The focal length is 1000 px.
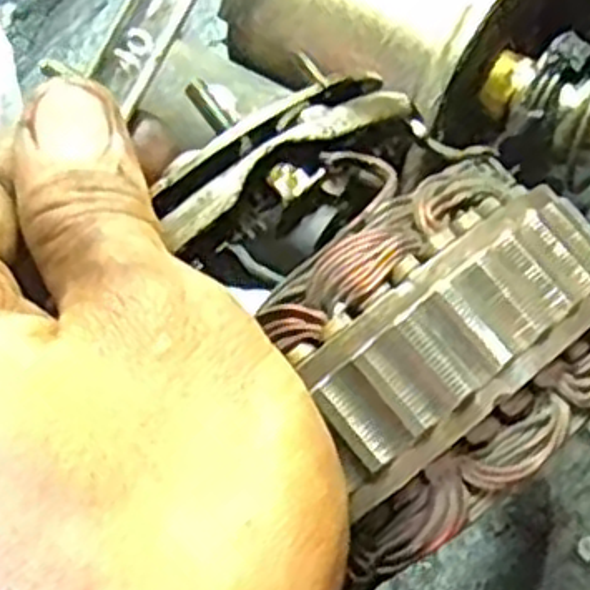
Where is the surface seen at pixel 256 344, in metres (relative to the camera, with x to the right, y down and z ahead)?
(-0.006, 0.008, 0.158)

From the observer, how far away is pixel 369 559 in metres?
0.179

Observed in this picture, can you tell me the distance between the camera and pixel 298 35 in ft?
0.964

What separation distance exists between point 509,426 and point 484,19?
0.139 m

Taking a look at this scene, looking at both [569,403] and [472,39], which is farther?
[472,39]

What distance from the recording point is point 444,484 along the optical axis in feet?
0.574

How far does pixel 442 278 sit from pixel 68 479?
0.075 metres

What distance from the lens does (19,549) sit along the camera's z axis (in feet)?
0.458

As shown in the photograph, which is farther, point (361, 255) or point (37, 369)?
point (361, 255)

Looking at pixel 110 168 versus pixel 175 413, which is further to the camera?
pixel 110 168

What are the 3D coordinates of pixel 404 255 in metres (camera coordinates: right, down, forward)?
(0.020, -0.007, 0.185)

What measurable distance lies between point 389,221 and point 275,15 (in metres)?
0.131

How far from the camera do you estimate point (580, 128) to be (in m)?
0.284

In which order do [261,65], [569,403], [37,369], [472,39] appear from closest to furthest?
[37,369] → [569,403] → [472,39] → [261,65]

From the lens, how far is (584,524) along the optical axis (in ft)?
0.863

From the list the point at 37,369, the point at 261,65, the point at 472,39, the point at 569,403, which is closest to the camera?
the point at 37,369

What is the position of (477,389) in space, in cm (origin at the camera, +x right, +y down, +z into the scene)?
(3.2, 1.6, 17.3)

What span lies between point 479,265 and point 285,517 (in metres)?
0.062

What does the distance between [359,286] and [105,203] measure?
0.159 feet

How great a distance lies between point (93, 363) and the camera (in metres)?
0.147

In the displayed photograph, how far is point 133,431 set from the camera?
143 millimetres

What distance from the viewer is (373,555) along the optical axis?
17.9cm
